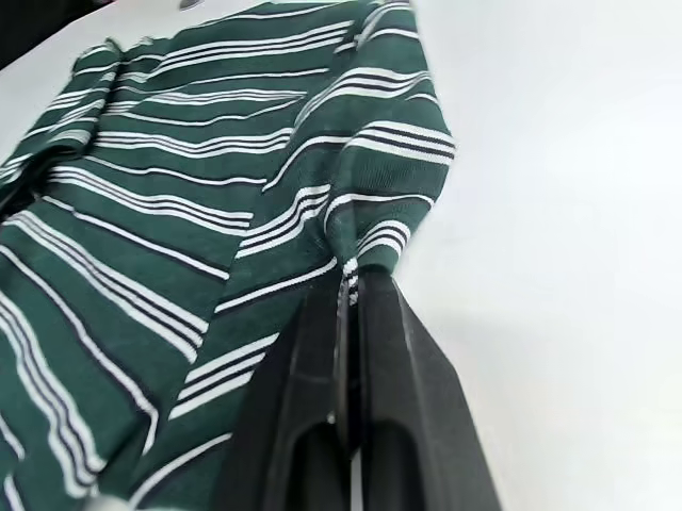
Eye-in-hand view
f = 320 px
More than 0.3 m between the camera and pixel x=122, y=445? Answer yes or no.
No.
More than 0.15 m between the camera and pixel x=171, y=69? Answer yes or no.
Yes.
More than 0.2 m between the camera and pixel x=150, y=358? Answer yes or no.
No.
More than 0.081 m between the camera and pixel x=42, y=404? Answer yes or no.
Yes.
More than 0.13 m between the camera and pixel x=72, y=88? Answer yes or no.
Yes.
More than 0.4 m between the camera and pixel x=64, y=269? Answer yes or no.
No.
